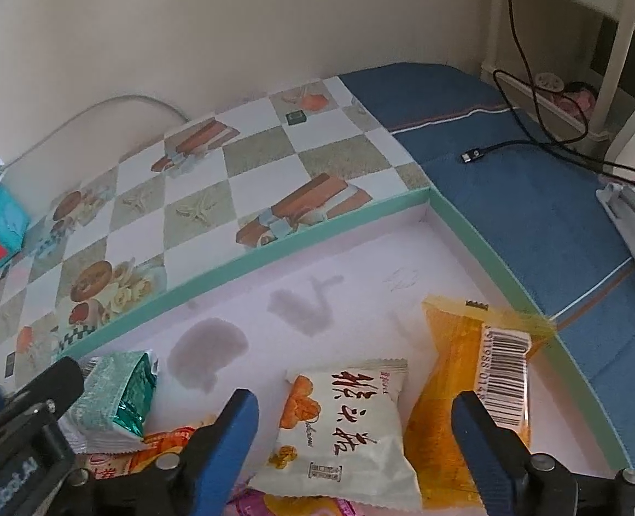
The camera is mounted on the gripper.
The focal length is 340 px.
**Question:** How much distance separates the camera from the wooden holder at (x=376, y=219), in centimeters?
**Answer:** This image doesn't seem to have a wooden holder in it.

**Question:** checking depth order, the surface at (x=493, y=269) or the surface at (x=490, y=176) nearer the camera?
**Answer:** It looks like the surface at (x=493, y=269) is nearer.

**Question:** Locate a white packet and estimate the distance from the camera (centimeters).
**Answer:** (x=346, y=433), 12.5 centimetres

**Question:** In this picture, how far from the camera is the surface at (x=477, y=287), in centimeters?
**Answer:** 19.4 centimetres, roughly.

